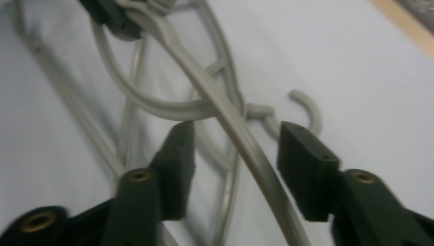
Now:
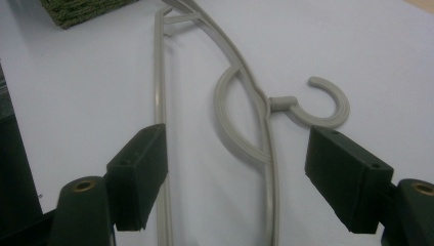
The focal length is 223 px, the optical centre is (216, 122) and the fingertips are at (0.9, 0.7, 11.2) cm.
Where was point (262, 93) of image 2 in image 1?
[241, 97]
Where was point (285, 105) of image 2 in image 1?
[261, 113]
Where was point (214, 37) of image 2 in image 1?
[207, 25]
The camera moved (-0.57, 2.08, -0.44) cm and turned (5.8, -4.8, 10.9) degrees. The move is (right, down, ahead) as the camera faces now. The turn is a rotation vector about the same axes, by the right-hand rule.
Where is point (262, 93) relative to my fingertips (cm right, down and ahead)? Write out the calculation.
In image 1: (241, 97)
Lens distortion: small
Corrected for the turn = (241, 97) rotated by (-5.8, 4.8, -10.9) degrees = (257, 113)
Shift in y = 113 - 93 = 20 px
Pixels from centre = 113 - 122 = -9 px
Depth = (focal length * move down - pixels from centre * move ahead) / shift = (223 * 2.08 - (-9) * (-0.44)) / 20 = (463.84 - 3.96) / 20 = 459.88 / 20 = 23.0 cm
Right of the camera = (x - centre x) * depth / focal length = (262 - 216) * 23.0 / 223 = 4.7 cm
Down from the camera = (y - centre y) * depth / focal length = (93 - 122) * 23.0 / 223 = -3.0 cm
From the fingertips = (right, down, depth) - fingertips = (4.7, -3.0, 23.0) - (0.9, 0.7, 11.2) = (3.8, -3.7, 11.8) cm
Between the fingers? no
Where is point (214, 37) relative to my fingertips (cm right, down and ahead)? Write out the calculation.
In image 1: (207, 25)
Lens distortion: small
Corrected for the turn = (207, 25) rotated by (-5.8, 4.8, -10.9) degrees = (210, 52)
Shift in y = 52 - 37 = 15 px
Pixels from centre = 52 - 122 = -70 px
Depth = (focal length * move down - pixels from centre * move ahead) / shift = (223 * 2.08 - (-70) * (-0.44)) / 15 = (463.84 - 30.8) / 15 = 433.04 / 15 = 28.9 cm
Right of the camera = (x - centre x) * depth / focal length = (214 - 216) * 28.9 / 223 = -0.3 cm
Down from the camera = (y - centre y) * depth / focal length = (37 - 122) * 28.9 / 223 = -11.0 cm
From the fingertips = (right, down, depth) - fingertips = (-0.3, -11.0, 28.9) - (0.9, 0.7, 11.2) = (-1.2, -11.7, 17.7) cm
Between the fingers? no
